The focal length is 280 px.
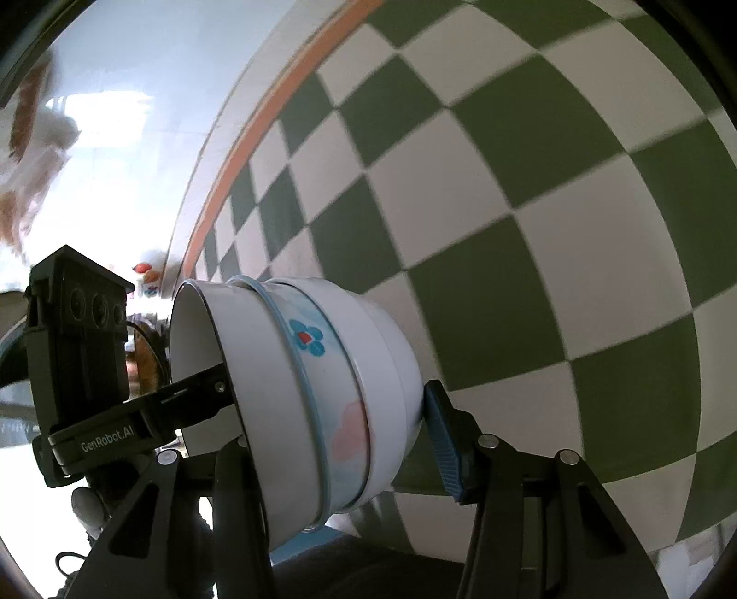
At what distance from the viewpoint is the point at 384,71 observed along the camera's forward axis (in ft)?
0.520

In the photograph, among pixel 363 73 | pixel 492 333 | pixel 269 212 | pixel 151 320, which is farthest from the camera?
pixel 151 320

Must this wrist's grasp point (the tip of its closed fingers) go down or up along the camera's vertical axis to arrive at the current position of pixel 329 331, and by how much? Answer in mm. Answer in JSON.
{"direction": "up", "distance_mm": 30}

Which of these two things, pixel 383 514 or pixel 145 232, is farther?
pixel 145 232

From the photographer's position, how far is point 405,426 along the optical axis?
97 millimetres

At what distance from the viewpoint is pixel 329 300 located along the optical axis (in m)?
0.103

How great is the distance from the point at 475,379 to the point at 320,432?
0.101 meters

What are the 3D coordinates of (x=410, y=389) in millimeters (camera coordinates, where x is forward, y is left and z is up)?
(104, -16, -29)

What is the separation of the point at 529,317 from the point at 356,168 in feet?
0.503

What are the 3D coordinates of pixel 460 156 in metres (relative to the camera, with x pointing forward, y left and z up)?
(0.136, -0.052, 0.086)

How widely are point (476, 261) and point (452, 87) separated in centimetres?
11.2

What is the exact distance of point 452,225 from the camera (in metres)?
0.146

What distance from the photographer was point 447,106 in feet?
0.440

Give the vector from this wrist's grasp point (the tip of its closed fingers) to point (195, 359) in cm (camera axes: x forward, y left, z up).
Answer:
(0.4, 9.4, 1.1)

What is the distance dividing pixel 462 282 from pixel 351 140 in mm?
138

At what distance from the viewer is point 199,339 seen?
0.131 meters

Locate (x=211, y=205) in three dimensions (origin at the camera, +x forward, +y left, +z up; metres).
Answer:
(0.420, 0.273, 0.187)

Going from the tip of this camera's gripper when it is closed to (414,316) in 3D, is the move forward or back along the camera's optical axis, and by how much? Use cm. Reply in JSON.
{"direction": "forward", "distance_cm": 4.0}

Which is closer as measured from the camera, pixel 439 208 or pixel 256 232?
pixel 439 208

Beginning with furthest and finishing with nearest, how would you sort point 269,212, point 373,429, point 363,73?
point 269,212 > point 363,73 > point 373,429

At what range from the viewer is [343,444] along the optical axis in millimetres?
80

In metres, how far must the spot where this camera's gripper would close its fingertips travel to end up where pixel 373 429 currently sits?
0.044

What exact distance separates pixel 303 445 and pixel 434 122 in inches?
7.01

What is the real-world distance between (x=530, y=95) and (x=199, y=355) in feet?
0.746

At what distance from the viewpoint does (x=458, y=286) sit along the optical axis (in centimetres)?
14.8

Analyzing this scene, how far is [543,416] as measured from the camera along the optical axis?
0.388ft

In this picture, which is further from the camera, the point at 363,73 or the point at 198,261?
the point at 198,261
